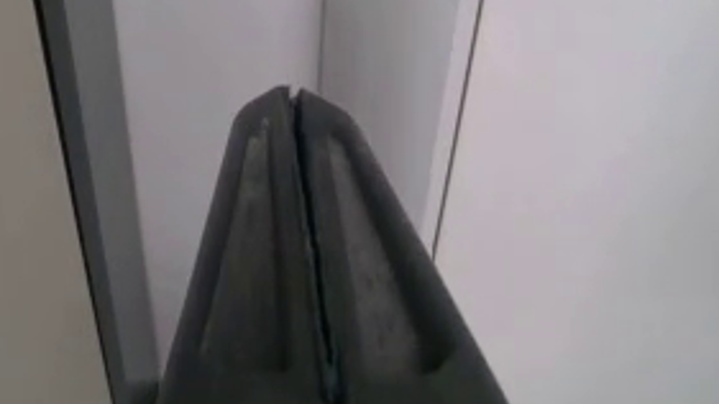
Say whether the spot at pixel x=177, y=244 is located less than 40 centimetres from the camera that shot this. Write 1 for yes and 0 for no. 0
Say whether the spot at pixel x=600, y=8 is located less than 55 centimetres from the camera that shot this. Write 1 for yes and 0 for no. 1
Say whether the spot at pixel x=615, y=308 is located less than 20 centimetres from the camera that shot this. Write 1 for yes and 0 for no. 0
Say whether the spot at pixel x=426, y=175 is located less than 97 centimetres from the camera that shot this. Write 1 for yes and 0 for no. 1
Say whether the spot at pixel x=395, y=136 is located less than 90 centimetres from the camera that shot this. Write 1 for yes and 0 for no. 1
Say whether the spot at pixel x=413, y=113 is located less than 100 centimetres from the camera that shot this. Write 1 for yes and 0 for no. 1
